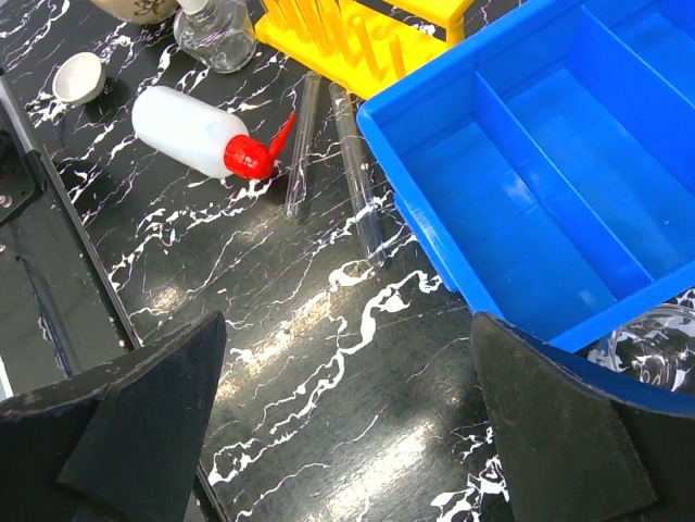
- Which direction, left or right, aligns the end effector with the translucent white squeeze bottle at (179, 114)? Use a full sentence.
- Aligning the TCP with the translucent white squeeze bottle requires a shift to the left.
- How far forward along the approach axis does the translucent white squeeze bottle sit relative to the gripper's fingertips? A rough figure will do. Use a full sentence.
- Only counting the approach direction, the translucent white squeeze bottle is forward of the fingertip plane by 265 mm.
